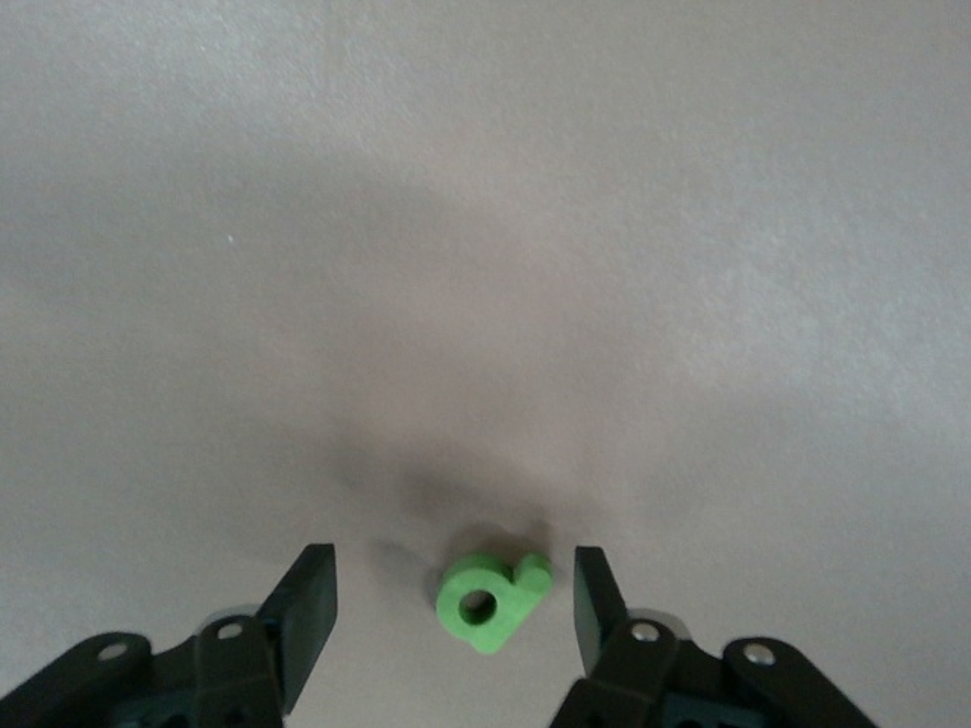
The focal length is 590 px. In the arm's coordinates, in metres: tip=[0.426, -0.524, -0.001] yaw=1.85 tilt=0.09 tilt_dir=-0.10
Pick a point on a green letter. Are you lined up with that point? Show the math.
Green letter: pixel (492, 599)
Going straight down, the gripper lands at: (453, 592)
Error right in the image ≈ 0.011 m
Error up in the image ≈ -0.004 m
Image right, in the arm's axes = (cos(yaw), sin(yaw)) = (cos(1.85), sin(1.85)) = (-0.276, 0.961)
Image up, in the arm's axes = (-sin(yaw), cos(yaw)) = (-0.961, -0.276)
Move = error right · image right + error up · image up = 0.011 · (-0.276, 0.961) + (-0.004) · (-0.961, -0.276) = (0.001, 0.012) m
Goal = tip + move = (0.426, -0.524) + (0.001, 0.012) = (0.427, -0.512) m
Length of the move = √(0.001² + 0.012²) = 0.012 m
Lined up (within 0.02 m)? 0.012 < 0.02, so yes
